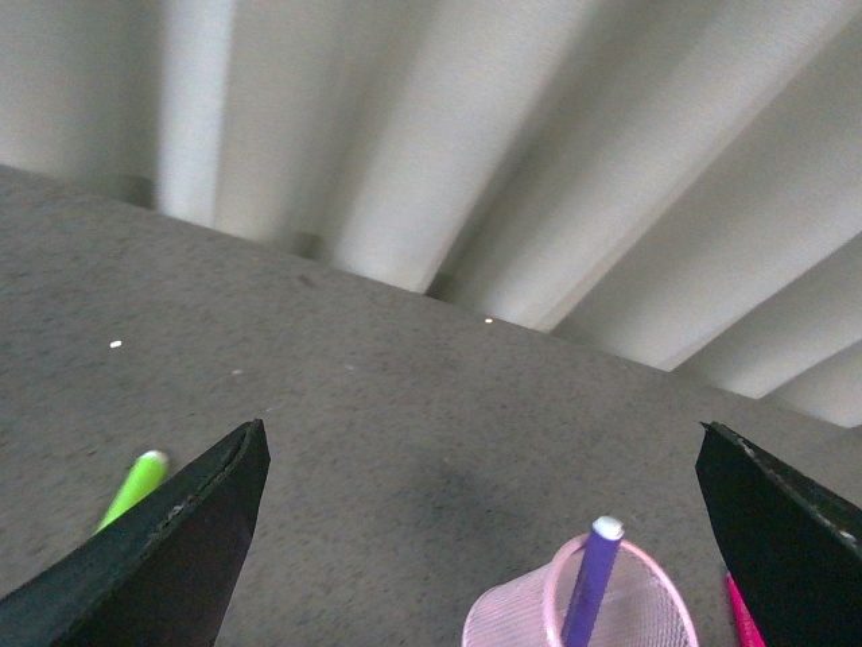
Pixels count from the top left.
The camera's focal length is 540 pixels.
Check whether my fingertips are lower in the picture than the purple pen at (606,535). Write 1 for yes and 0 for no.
0.
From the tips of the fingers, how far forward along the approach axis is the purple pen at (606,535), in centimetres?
9.7 cm.
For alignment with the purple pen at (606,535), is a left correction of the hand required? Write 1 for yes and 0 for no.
0
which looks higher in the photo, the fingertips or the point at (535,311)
The point at (535,311).
